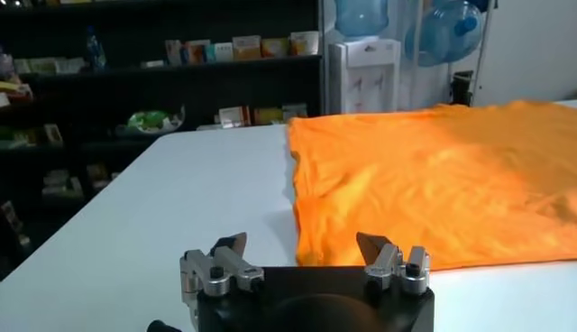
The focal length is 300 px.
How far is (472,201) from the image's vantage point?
1.004 ft

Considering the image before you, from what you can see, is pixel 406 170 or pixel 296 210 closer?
pixel 296 210

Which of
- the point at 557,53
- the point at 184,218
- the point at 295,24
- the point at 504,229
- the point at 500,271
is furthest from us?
the point at 557,53

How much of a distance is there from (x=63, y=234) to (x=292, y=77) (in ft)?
5.193

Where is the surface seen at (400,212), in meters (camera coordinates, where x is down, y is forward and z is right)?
(0.044, 0.299, 0.111)

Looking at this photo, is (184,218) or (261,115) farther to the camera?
(261,115)

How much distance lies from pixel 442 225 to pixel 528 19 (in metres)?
2.157

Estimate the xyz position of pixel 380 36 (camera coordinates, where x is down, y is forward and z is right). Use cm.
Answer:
(-68.7, 153.4, 46.7)

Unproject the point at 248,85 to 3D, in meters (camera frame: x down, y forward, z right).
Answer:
(-0.497, 1.767, -0.256)

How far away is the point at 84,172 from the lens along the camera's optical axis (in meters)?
1.599

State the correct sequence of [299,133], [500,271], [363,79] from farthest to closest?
[363,79] → [299,133] → [500,271]

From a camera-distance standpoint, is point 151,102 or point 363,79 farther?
point 151,102

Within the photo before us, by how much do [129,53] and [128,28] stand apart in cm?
13.4

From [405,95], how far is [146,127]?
60.85 inches

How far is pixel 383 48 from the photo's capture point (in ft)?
4.553

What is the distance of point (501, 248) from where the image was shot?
241mm

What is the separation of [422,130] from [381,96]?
43.02 inches

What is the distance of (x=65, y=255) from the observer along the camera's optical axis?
279 millimetres

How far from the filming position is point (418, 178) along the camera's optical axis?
36.1cm

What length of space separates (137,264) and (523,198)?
0.381 metres

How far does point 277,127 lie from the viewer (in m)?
0.589

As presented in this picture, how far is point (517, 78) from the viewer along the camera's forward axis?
6.215 feet

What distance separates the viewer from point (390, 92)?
1515 millimetres
